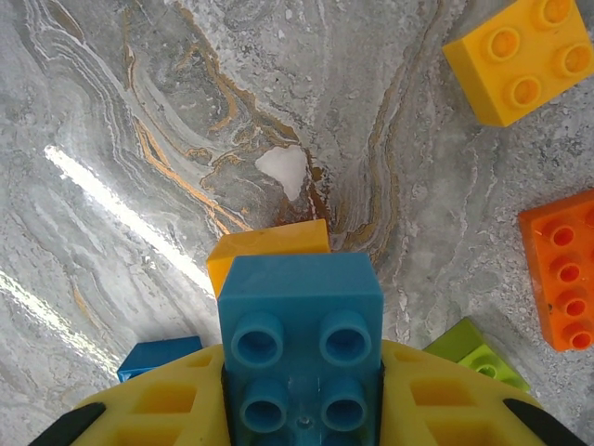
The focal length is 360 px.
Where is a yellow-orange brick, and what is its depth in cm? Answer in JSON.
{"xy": [269, 246], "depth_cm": 10.0}
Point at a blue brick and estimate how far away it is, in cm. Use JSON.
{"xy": [301, 316], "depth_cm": 7.2}
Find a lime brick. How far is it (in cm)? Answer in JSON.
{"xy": [478, 357], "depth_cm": 14.4}
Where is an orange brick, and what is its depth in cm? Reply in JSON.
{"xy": [562, 269], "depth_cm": 13.6}
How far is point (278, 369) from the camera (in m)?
0.075
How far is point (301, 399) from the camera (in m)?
0.077
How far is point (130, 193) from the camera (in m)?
0.147
